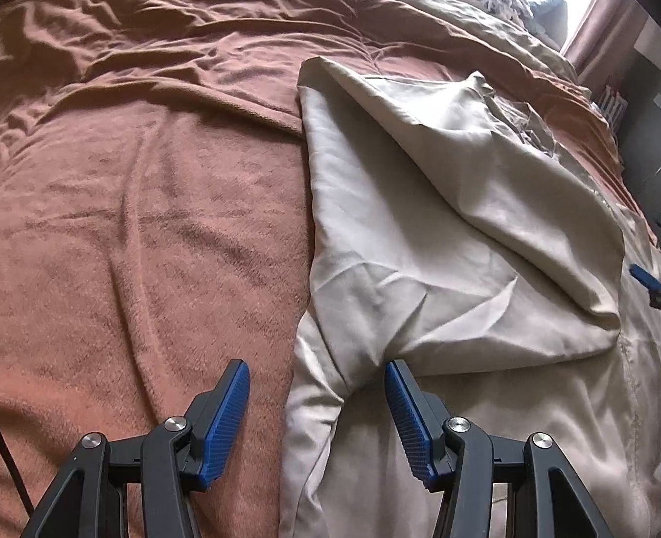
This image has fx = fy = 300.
Could you check if the point at (149, 329) is closer to the camera than 200 mm?
(1) No (2) Yes
2
Could you check if the point at (100, 225) is closer to the camera than 68 mm?
(1) No (2) Yes
1
Could you check if the point at (324, 255) is closer to the camera than 83 mm?
(1) Yes (2) No
2
Could you check if the point at (225, 274) is closer to the camera than 300 mm?
(1) Yes (2) No
1
Could you check if the point at (536, 359) is closer to the camera than 300 mm?
(1) Yes (2) No
1
Could you check if the point at (308, 250) is closer to the camera than 300 mm?
(1) No (2) Yes
2
what is distance of the point at (368, 434) to the camera
(1) 108 mm (2) 53 mm
1
Give an estimate of the distance between the point at (308, 250) and the point at (324, 255).
(1) 24 mm (2) 13 mm (3) 45 mm
1
